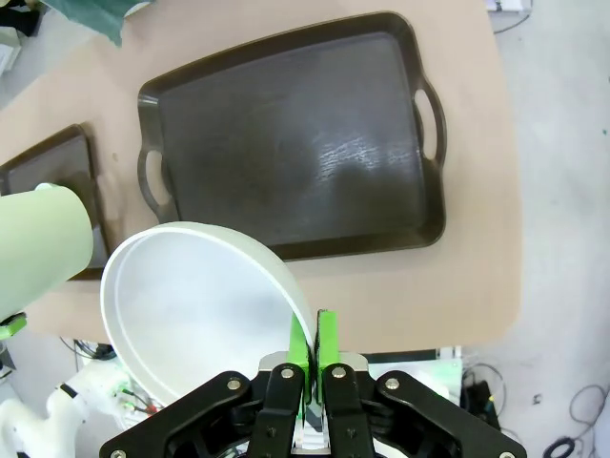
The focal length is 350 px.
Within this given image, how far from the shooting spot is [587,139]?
40.48 inches

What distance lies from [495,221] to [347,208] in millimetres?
194

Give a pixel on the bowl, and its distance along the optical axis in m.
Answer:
(200, 315), 0.178 m

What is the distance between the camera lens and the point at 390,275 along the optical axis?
0.450 meters

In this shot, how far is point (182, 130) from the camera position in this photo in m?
0.464

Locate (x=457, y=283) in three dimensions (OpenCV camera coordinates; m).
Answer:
(0.201, 0.063, 0.431)

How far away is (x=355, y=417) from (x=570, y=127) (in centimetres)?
148.2

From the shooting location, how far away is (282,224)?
46.2 centimetres

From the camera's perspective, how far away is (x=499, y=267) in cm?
41.1

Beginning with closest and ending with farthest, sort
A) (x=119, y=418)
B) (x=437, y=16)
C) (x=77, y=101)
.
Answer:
1. (x=437, y=16)
2. (x=77, y=101)
3. (x=119, y=418)

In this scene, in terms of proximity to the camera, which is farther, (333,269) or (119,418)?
(119,418)

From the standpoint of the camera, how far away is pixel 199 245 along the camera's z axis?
0.157m

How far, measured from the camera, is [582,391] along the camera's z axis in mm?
1275

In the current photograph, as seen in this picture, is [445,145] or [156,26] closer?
[445,145]

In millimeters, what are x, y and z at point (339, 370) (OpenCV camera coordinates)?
(11, 44, 108)

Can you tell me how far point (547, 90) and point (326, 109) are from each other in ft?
3.841

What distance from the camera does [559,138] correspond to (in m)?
1.068

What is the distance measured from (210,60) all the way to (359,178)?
253 millimetres
